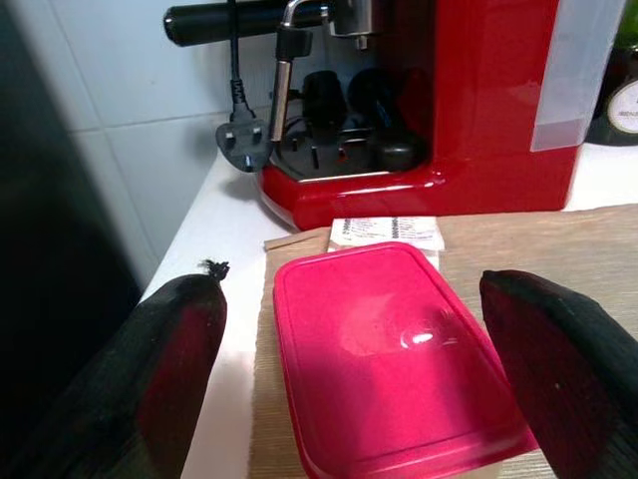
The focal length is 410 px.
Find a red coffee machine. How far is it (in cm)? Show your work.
Position in the image: (477, 130)
Endpoints: (271, 114), (590, 114)
Apparent size = 590 − 271 = 319 px
Actual size ≈ 21.2 cm
Depth = focal length × actual size / apparent size = 410 × 21.2 / 319 = 27.2 cm
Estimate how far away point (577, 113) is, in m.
0.262
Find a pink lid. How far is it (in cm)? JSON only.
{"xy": [400, 393], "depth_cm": 11.2}
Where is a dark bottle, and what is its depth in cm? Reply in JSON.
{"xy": [614, 124], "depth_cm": 38.0}
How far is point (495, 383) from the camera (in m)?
0.112
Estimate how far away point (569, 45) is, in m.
0.236
